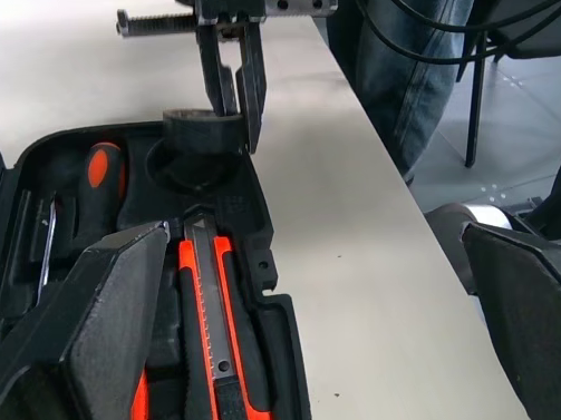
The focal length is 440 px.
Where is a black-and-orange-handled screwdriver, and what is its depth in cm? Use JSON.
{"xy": [100, 186], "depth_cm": 25.5}
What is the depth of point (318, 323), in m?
0.234
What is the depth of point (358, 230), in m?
0.276
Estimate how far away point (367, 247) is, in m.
0.268
